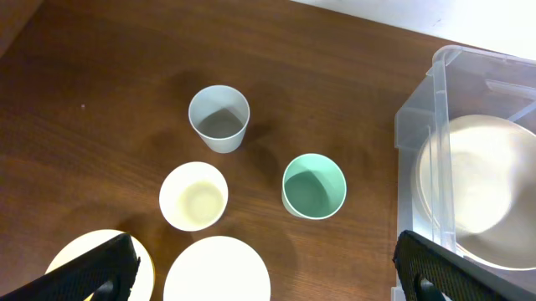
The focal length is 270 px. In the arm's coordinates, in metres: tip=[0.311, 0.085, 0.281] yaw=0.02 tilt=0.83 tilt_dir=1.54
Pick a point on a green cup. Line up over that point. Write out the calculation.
Green cup: pixel (313, 176)
Where the gripper would land: (254, 253)
Gap right in the picture: about 0.082 m
Gap up in the picture: about 0.103 m
Picture right, in the arm's axes = (cos(yaw), sin(yaw)) = (cos(0.02), sin(0.02)) = (1.000, 0.020)
Picture up, in the arm's axes = (-sin(yaw), cos(yaw)) = (-0.020, 1.000)
Move = gap right * picture right + gap up * picture up = 0.082 * (1.000, 0.020) + 0.103 * (-0.020, 1.000) = (0.080, 0.105) m
Goal = tip + move = (0.311, 0.085) + (0.080, 0.105) = (0.391, 0.190) m
Length of the move = sqrt(0.080^2 + 0.105^2) = 0.132 m
Already lined up (within 0.02 m)? 0.132 >= 0.02, so no
